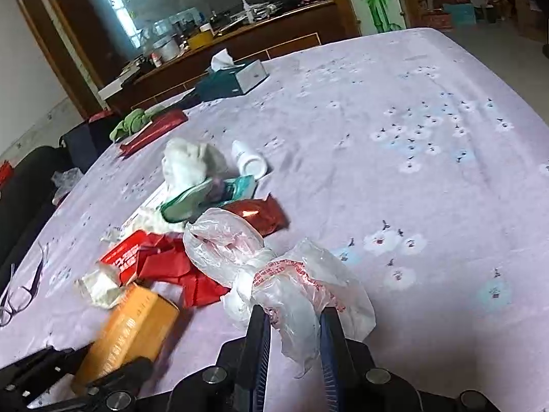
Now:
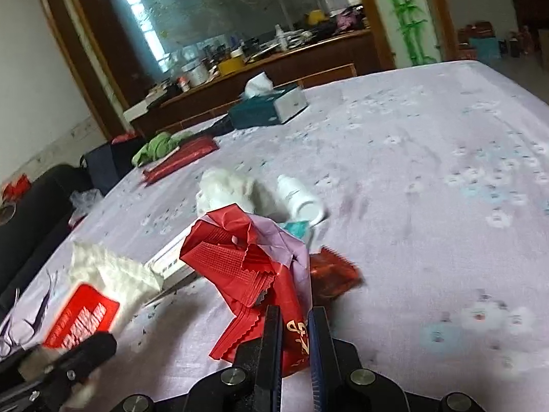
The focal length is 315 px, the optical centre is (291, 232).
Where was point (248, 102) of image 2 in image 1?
[213, 76]
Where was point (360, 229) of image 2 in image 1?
[295, 179]
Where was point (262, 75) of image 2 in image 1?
[225, 51]
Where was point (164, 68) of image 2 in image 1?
[137, 44]
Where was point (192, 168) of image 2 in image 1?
[164, 139]
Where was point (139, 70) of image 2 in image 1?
[112, 49]
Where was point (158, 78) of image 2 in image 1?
[131, 55]
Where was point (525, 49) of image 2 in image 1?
[502, 15]
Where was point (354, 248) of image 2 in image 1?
[288, 194]
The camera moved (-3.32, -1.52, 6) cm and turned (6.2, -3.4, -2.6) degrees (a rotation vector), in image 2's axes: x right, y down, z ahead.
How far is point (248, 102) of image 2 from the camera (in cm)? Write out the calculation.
In image 1: (213, 76)
Lens distortion: too large to triangulate
Depth ≈ 60.3 cm
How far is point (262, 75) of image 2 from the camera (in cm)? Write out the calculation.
In image 1: (225, 51)
Lens distortion: too large to triangulate
Depth ≈ 57.2 cm
